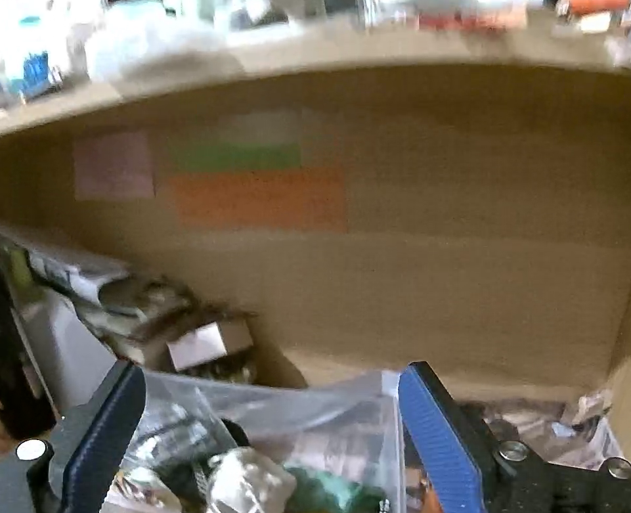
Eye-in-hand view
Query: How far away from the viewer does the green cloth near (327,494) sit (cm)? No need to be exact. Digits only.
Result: 26
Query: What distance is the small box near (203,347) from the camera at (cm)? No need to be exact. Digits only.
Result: 42
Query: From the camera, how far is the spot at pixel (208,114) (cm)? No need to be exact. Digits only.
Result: 40
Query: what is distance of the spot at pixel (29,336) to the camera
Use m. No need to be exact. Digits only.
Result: 0.35
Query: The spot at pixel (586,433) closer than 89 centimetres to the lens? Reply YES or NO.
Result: YES
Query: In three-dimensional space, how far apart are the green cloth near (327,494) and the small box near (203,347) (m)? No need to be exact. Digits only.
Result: 0.22
